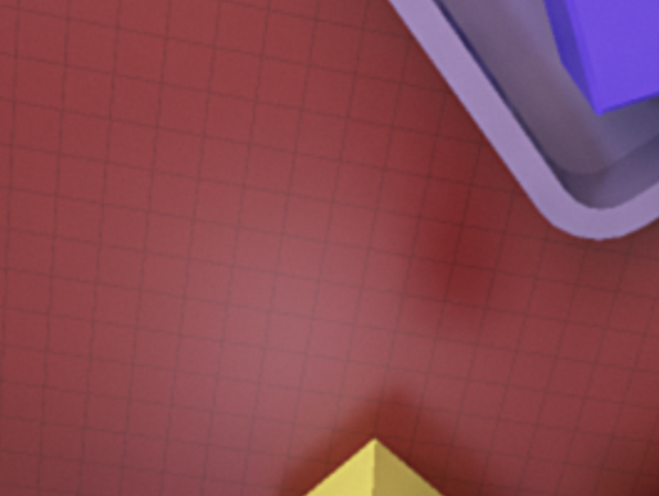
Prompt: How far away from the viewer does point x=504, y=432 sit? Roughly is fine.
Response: 21 cm

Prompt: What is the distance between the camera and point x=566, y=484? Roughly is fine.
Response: 21 cm

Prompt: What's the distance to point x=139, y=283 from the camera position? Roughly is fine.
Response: 20 cm

